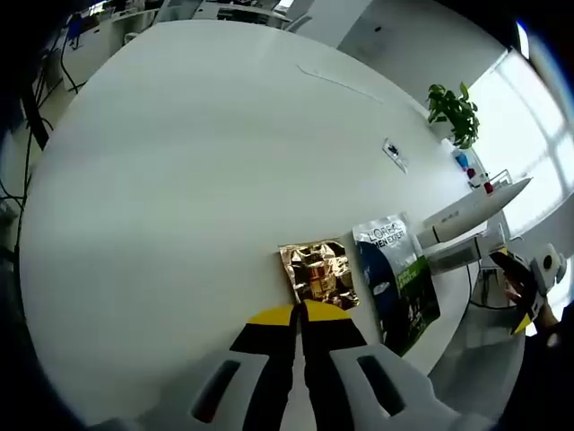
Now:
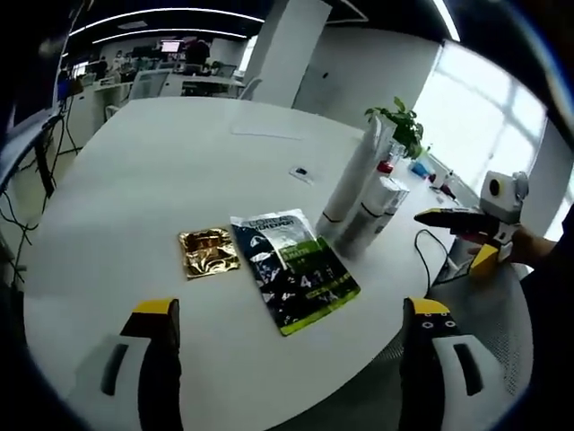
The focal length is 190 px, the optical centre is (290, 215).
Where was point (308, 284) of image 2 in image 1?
[412, 314]
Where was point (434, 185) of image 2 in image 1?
[472, 182]
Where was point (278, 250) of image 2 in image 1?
[396, 276]
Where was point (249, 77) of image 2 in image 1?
[298, 13]
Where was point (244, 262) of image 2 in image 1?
[364, 296]
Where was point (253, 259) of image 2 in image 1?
[375, 290]
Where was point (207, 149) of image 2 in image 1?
[283, 91]
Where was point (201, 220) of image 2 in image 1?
[309, 227]
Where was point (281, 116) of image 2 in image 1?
[344, 62]
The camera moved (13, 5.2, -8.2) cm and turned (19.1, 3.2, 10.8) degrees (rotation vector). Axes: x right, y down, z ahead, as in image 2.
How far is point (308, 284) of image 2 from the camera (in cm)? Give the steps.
In image 1: (412, 314)
Lens distortion: too large to triangulate
Estimated depth ≈ 20.9 cm
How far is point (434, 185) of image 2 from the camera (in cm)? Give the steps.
In image 1: (472, 182)
Lens distortion: too large to triangulate
Estimated depth ≈ 96.9 cm
